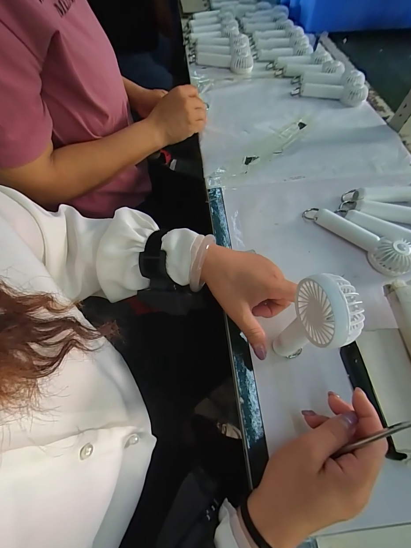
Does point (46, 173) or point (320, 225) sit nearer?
point (46, 173)

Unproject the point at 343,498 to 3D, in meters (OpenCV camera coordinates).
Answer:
(0.102, 0.166, 0.189)

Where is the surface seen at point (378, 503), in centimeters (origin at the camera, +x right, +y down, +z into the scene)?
(16.6, 22.0, 24.5)

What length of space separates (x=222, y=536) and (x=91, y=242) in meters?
0.301

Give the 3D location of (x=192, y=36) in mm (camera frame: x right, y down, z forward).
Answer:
(-36, -689, 740)

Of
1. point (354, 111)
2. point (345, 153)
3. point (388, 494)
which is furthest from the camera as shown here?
point (354, 111)

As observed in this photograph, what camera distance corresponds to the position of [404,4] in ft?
2.551

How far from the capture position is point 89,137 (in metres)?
0.410

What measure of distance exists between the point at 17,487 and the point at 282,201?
17.66 inches

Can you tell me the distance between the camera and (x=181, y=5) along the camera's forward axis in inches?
38.62

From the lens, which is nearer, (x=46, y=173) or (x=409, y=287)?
(x=409, y=287)

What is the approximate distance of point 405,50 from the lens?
756 mm

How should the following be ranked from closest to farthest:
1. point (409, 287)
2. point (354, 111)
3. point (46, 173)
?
point (409, 287)
point (46, 173)
point (354, 111)

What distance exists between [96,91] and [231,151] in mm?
246

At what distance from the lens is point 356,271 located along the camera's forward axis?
1.212ft

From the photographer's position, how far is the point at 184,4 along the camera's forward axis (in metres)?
0.980

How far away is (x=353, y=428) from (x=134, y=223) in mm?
310

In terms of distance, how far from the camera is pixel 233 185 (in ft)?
1.496

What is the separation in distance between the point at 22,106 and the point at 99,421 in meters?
0.351

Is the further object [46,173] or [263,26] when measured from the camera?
[263,26]

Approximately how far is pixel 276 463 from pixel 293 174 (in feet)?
1.424

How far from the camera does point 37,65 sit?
0.969 ft

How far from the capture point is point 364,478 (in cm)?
19.2
